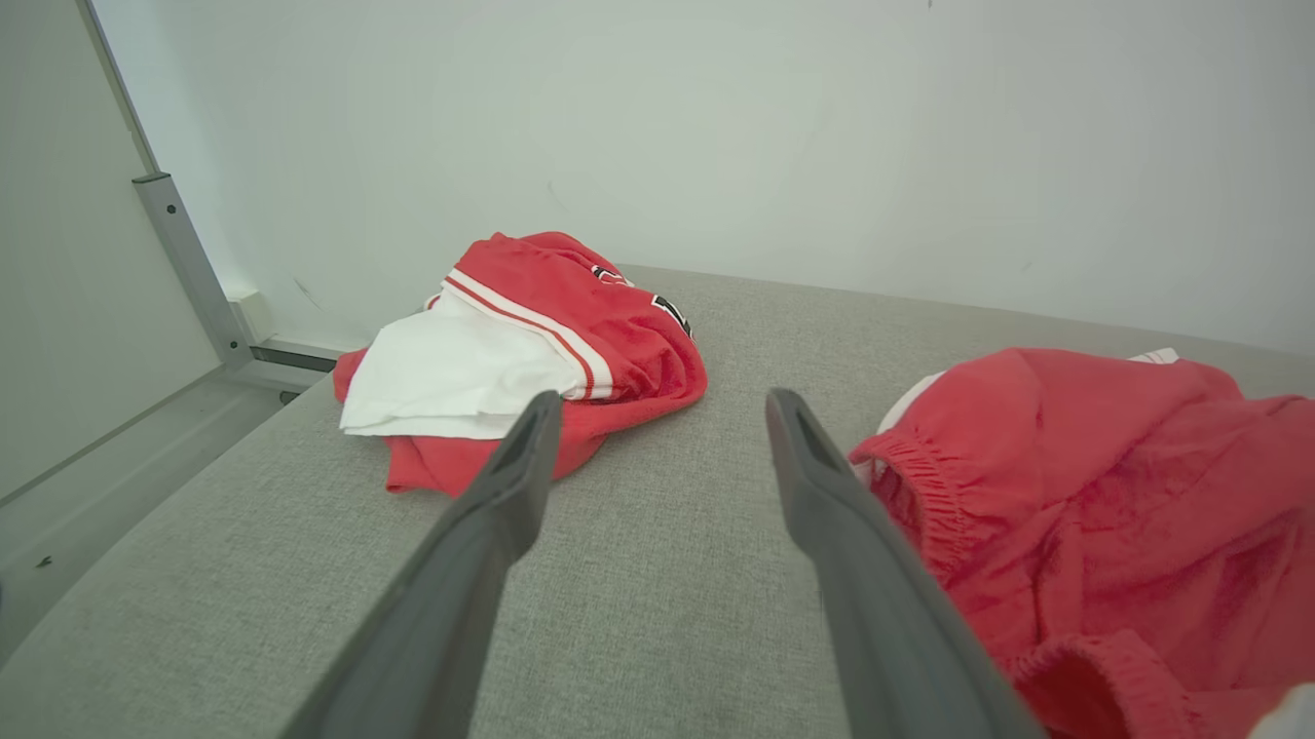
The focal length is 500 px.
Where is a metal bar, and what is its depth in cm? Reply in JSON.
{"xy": [157, 191], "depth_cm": 65.7}
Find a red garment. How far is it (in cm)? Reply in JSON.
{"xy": [1093, 489], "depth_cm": 22.9}
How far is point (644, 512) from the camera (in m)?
0.234
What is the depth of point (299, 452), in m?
0.278
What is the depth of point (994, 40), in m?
0.473
